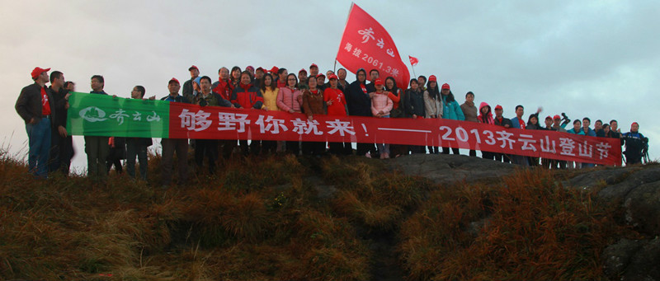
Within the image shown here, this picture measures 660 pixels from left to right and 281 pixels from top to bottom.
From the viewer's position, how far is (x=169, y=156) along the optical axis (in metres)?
10.1

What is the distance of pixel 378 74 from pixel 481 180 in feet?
15.5

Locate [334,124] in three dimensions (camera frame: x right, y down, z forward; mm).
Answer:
(109, -377, 11953)

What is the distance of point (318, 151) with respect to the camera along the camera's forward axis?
12086 millimetres

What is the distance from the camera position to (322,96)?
12.2 metres

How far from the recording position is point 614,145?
583 inches

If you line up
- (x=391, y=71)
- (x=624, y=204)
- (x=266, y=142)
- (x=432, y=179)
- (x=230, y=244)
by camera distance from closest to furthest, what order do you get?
(x=624, y=204)
(x=230, y=244)
(x=432, y=179)
(x=266, y=142)
(x=391, y=71)

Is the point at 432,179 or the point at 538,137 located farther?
the point at 538,137

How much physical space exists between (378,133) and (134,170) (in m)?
5.67

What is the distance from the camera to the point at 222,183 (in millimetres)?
9719

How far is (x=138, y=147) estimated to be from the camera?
10.3 metres

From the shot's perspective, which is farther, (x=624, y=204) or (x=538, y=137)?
(x=538, y=137)

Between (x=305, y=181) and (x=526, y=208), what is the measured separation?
4623 mm

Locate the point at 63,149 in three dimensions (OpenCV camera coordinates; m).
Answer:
(-5.27, 0.18, 9.85)

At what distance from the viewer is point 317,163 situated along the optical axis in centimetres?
1157

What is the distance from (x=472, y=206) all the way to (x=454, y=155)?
445 centimetres

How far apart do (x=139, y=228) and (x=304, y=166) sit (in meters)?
4.42

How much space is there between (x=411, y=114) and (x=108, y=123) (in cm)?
713

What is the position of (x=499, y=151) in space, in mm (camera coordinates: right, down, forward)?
(4476, 283, 13125)

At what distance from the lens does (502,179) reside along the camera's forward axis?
8844mm

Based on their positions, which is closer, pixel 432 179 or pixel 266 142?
pixel 432 179

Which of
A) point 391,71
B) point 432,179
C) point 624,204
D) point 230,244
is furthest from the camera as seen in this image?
point 391,71

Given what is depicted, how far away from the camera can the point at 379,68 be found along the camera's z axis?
1421 centimetres
